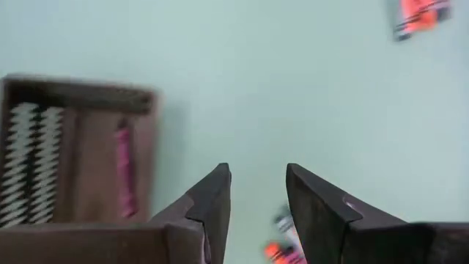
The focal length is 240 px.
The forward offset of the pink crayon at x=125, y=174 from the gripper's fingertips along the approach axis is 0.12 m.
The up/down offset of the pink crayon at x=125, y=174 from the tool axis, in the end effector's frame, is 0.06 m down.
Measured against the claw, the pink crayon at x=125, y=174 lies left.
